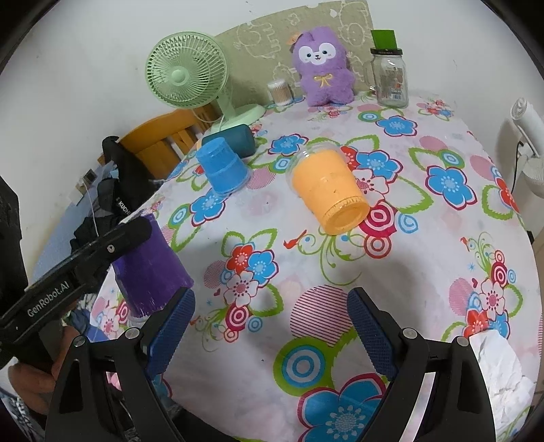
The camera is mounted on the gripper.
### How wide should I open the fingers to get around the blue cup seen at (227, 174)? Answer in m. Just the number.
0.058

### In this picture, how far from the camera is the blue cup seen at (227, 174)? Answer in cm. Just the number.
30.6

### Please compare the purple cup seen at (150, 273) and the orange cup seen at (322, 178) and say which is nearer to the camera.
purple cup

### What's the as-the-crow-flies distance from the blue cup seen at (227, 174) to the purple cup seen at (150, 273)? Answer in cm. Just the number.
20.7

